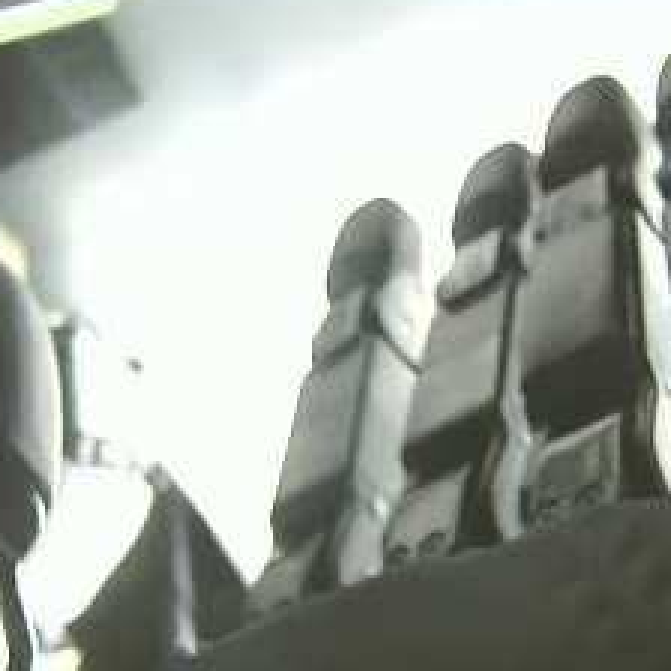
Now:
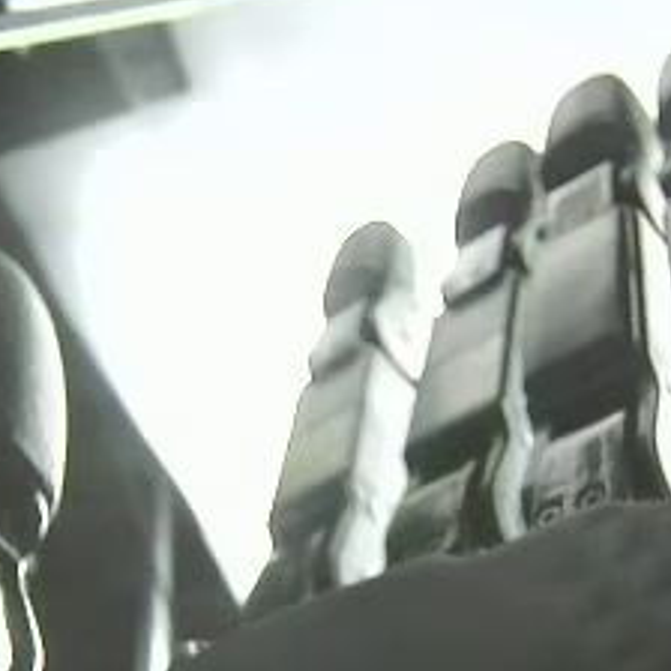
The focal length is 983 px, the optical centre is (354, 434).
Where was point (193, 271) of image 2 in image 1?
[171, 278]
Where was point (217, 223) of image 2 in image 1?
[187, 227]
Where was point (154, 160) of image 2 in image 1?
[119, 173]
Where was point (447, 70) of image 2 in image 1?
[386, 45]
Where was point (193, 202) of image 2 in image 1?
[162, 209]
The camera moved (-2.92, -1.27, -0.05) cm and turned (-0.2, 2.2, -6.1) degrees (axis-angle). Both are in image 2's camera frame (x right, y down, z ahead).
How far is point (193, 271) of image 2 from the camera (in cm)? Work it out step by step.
Match in image 1: (171, 278)
Lens distortion: small
Without the rotation = (171, 278) rotated by (0.2, -2.2, 6.1) degrees = (150, 253)
Shift in x = 150 - 193 = -43 px
Pixels from centre = 150 - 354 = -204 px
Depth = (focal length * move right - pixels from centre * move ahead) / shift = (983 * (-2.92) - (-204) * (-0.05)) / (-43) = (-2870.36 - 10.2) / (-43) = -2880.56 / (-43) = 67.0 cm
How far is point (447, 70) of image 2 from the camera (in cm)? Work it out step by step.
Match in image 1: (386, 45)
Lens distortion: small
Without the rotation = (386, 45) rotated by (0.2, -2.2, 6.1) degrees = (390, 45)
Shift in x = 390 - 447 = -57 px
Pixels from centre = 390 - 354 = 36 px
Depth = (focal length * move right - pixels from centre * move ahead) / shift = (983 * (-2.92) - 36 * (-0.05)) / (-57) = (-2870.36 - (-1.8)) / (-57) = -2868.56 / (-57) = 50.3 cm
